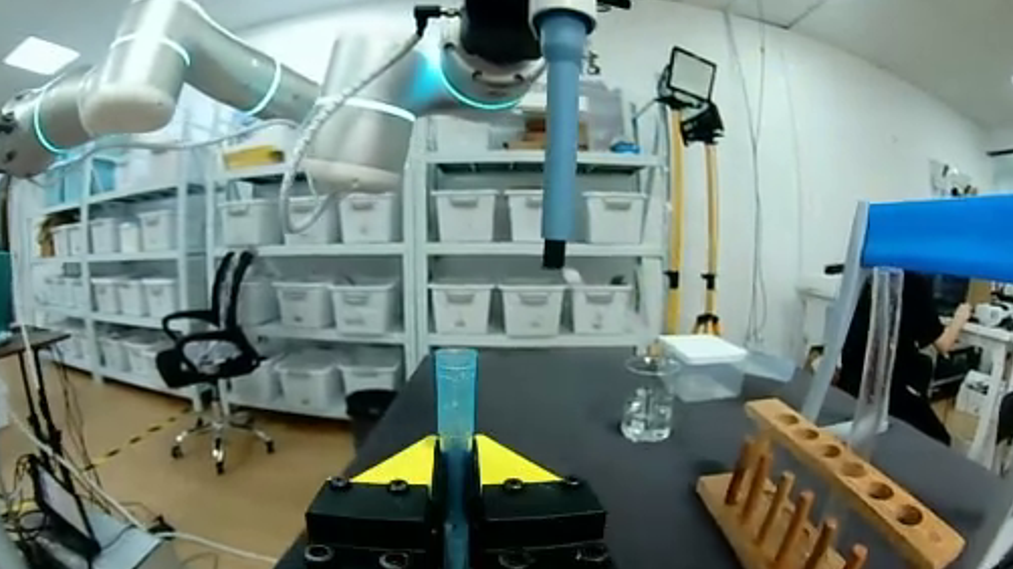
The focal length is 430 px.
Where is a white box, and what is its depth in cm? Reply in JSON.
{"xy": [614, 208], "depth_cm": 180.2}
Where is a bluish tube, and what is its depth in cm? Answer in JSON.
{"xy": [564, 31], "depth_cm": 12.2}
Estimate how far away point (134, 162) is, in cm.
219.6
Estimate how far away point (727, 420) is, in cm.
43.3
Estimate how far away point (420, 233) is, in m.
1.918
